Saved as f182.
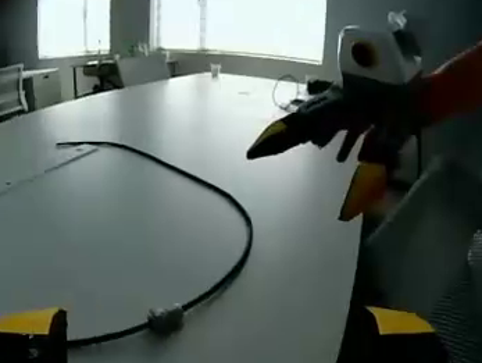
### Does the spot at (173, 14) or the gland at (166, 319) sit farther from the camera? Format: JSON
{"result": "spot at (173, 14)"}

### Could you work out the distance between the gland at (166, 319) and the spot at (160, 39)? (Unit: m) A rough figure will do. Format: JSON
{"result_m": 3.03}

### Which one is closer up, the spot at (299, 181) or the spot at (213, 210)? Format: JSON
{"result": "spot at (213, 210)"}

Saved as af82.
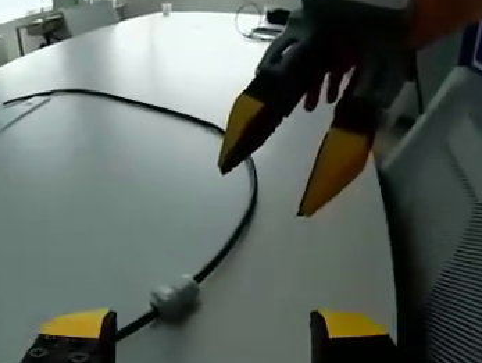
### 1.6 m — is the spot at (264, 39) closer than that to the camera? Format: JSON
{"result": true}

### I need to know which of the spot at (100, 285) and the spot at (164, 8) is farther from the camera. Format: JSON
{"result": "spot at (164, 8)"}

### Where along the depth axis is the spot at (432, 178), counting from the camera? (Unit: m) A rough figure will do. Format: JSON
{"result_m": 0.26}

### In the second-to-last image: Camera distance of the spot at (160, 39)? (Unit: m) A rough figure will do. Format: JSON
{"result_m": 2.70}

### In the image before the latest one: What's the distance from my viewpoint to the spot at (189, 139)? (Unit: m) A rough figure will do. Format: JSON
{"result_m": 0.66}

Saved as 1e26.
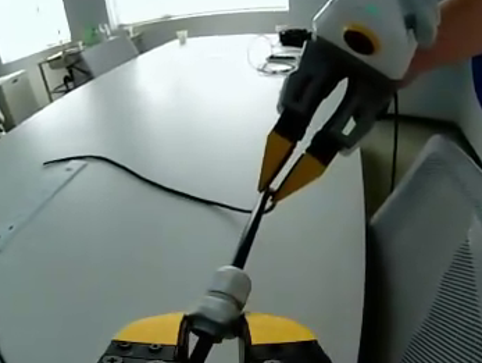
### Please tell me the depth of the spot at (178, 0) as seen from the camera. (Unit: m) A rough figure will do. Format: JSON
{"result_m": 2.25}

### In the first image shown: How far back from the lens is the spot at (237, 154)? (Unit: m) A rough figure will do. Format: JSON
{"result_m": 0.61}

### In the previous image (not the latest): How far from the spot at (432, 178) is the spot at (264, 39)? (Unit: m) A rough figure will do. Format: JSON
{"result_m": 0.86}

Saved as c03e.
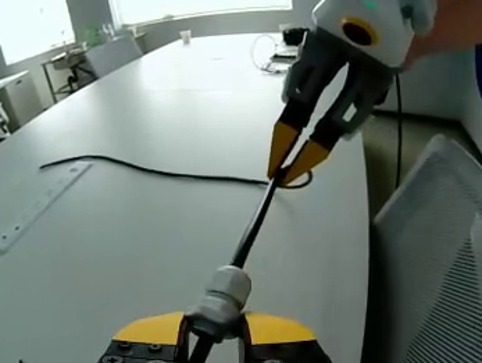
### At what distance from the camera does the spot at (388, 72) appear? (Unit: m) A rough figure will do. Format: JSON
{"result_m": 0.21}

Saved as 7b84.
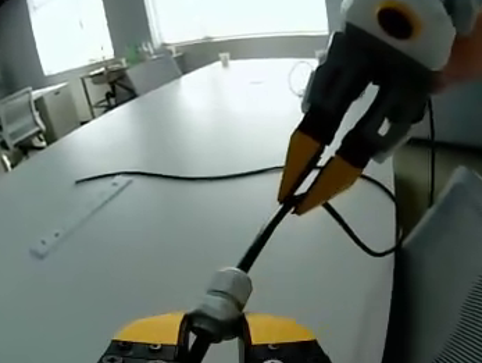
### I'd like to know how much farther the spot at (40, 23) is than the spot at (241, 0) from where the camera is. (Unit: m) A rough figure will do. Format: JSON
{"result_m": 0.97}

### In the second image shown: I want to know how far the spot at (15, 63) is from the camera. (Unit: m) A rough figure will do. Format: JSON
{"result_m": 0.81}

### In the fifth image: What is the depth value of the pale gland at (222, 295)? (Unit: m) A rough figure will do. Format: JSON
{"result_m": 0.12}

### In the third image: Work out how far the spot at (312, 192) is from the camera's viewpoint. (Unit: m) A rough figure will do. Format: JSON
{"result_m": 0.47}

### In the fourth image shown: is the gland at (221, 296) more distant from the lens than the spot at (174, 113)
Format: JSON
{"result": false}

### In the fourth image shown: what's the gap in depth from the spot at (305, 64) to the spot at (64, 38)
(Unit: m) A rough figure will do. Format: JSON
{"result_m": 2.51}

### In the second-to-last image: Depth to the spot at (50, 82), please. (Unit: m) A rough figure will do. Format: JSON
{"result_m": 2.69}

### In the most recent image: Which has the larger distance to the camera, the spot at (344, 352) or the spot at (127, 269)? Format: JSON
{"result": "spot at (127, 269)"}

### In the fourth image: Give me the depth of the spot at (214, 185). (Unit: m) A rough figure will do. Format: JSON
{"result_m": 0.51}

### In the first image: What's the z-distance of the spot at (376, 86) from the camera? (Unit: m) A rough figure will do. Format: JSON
{"result_m": 0.23}

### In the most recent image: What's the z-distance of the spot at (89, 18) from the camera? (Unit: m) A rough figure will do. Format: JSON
{"result_m": 2.91}

